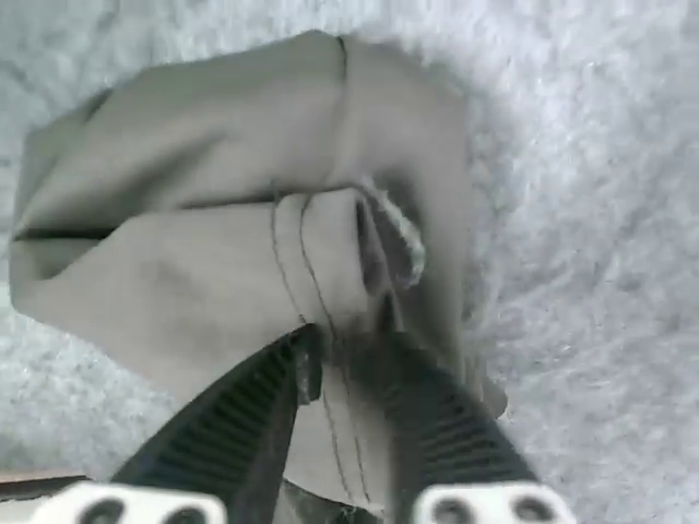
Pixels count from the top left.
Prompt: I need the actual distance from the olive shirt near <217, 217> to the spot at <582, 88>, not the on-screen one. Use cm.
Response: About 12.3cm.

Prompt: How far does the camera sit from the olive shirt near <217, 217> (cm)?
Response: Estimated at 14.7cm.

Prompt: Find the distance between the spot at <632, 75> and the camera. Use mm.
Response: 158mm, roughly.

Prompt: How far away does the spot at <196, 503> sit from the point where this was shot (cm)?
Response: I'd estimate 7.4cm.

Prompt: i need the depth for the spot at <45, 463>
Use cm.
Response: Somewhere near 22.5cm.

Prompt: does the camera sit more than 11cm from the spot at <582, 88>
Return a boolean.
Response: true

